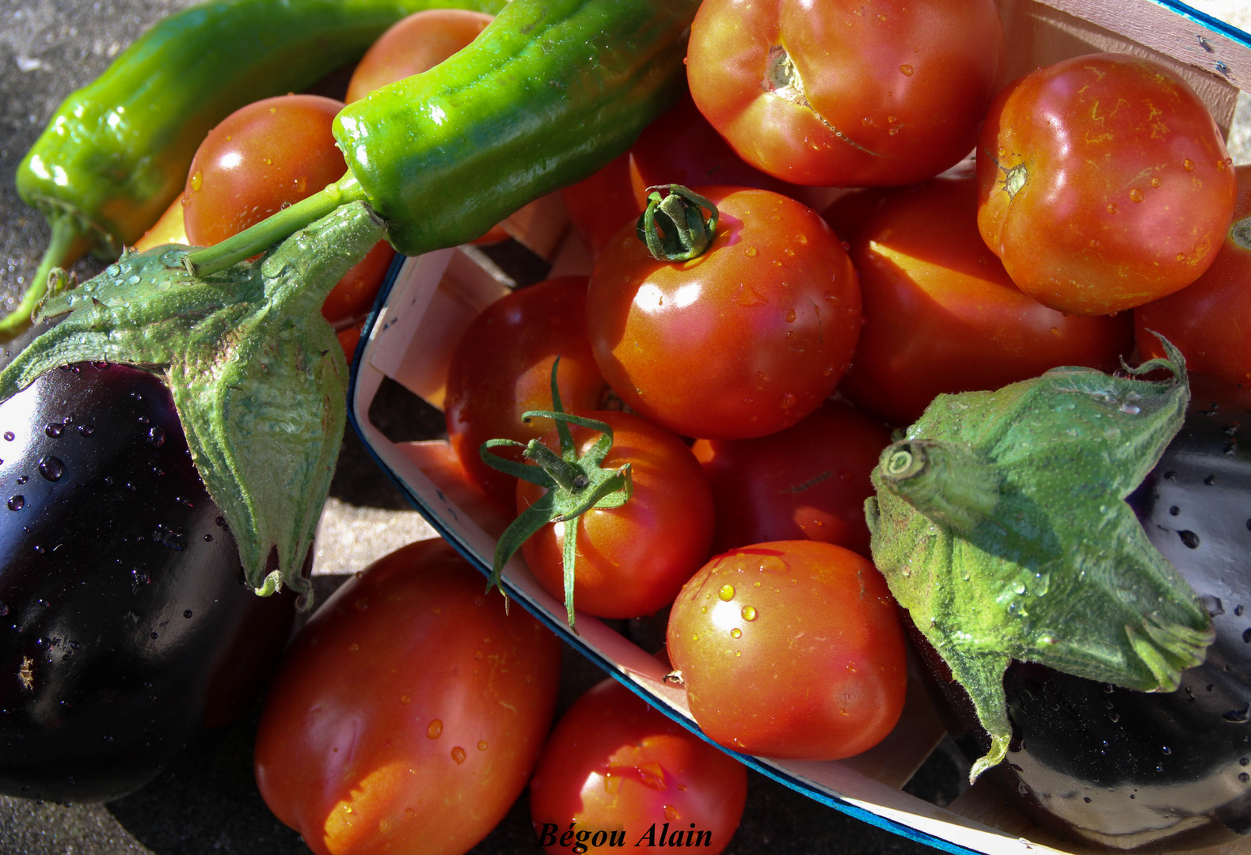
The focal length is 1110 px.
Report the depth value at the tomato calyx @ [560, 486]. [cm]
approximately 24.8 centimeters
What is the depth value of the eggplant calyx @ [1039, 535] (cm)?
approximately 20.3 centimeters
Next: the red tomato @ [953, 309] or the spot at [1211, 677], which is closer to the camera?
the spot at [1211, 677]
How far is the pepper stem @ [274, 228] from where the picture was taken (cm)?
approximately 25.0 centimeters
